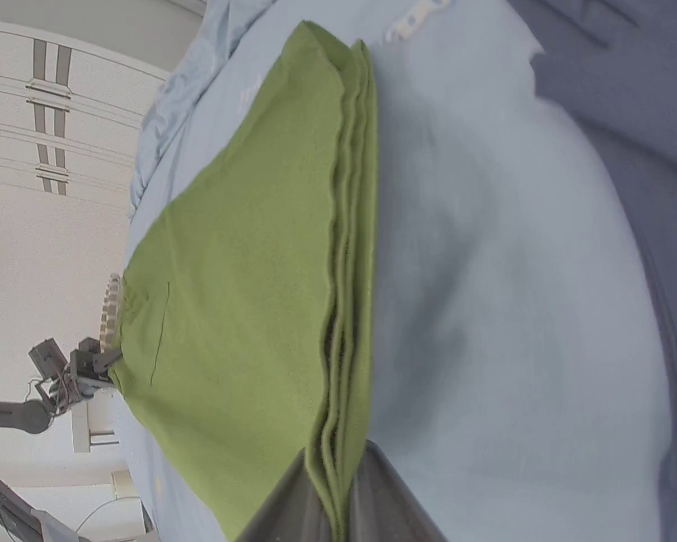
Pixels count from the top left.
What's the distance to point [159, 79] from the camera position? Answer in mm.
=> Roughly 1004 mm
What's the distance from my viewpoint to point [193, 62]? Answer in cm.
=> Roughly 50.1 cm
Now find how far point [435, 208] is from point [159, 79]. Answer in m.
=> Roughly 1.448 m
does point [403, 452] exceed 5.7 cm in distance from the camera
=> Yes
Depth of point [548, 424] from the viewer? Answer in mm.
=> Roughly 72 mm
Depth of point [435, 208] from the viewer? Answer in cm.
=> Roughly 11.8 cm
